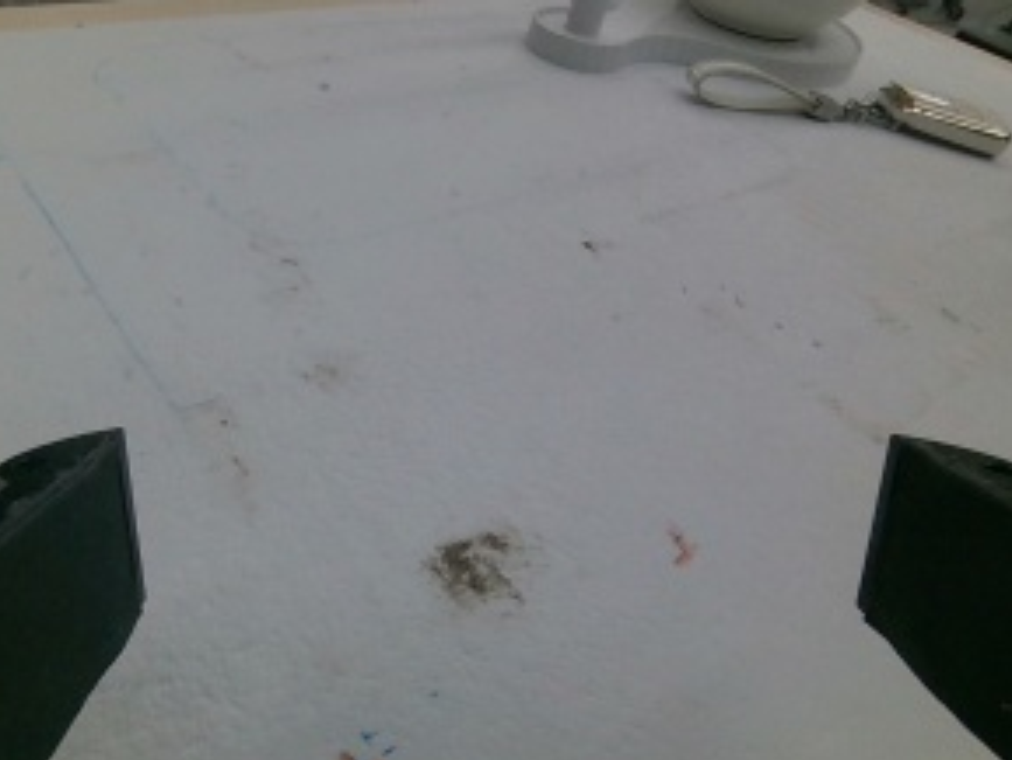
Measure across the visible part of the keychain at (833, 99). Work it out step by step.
Real size ~ 17.9 cm
Endpoints: (687, 73), (1008, 132)
Apparent size = sqrt((1008 - 687)**2 + (132 - 73)**2) = 326 px
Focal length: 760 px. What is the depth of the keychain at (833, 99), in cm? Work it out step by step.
Distance = focal length * real size / apparent size = 760 * 17.9 / 326 = 41.7 cm
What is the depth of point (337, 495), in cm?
18.9
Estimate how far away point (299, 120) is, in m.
0.327
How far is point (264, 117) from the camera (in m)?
0.324
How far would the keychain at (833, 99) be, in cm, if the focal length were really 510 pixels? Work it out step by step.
Distance = focal length * real size / apparent size = 510 * 17.9 / 326 = 28.0 cm
